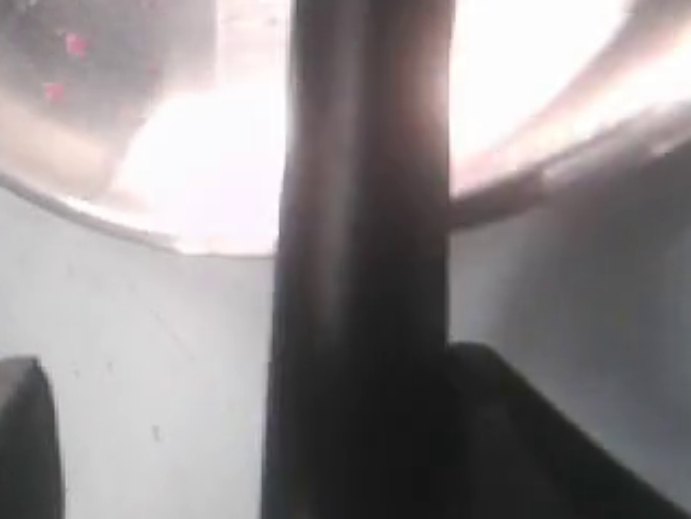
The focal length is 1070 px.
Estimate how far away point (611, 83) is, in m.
0.12
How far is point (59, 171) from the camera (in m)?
0.18
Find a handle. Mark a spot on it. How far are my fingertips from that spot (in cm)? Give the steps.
Where the fingertips would meet: pixel (231, 513), depth ≈ 12.0 cm
Handle: pixel (362, 389), depth ≈ 10.2 cm
Forward = object depth - fingertip depth = 10.2 - 12.0 = -1.8 cm
Right of the fingertips ≈ 1.2 cm
Down from the fingertips ≈ -1.7 cm
Total distance = √(forward² + right² + down²) = √((-1.8)² + 1.2² + (-1.7)²) = 2.8 cm
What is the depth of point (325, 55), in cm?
10.4
